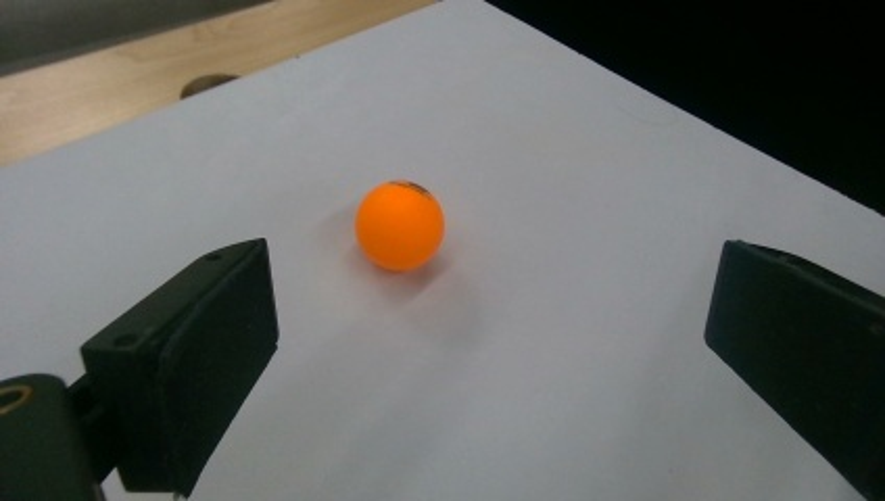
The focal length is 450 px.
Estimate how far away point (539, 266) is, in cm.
23.5
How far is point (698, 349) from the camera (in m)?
0.222
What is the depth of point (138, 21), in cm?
147.5
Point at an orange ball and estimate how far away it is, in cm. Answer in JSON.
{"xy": [401, 222], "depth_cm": 19.3}
